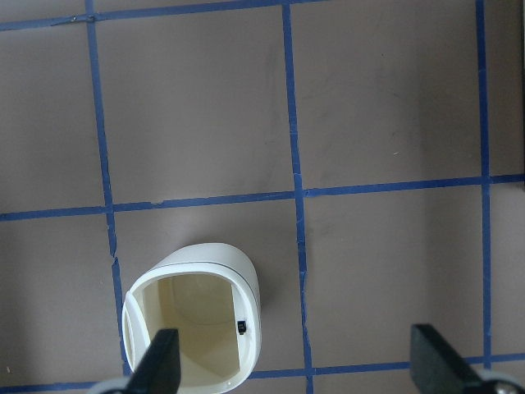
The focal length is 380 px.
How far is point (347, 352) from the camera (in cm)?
50.2
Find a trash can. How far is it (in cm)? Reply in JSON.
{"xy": [198, 270], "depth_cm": 35.7}
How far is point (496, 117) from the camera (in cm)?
46.6
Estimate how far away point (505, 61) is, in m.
0.458
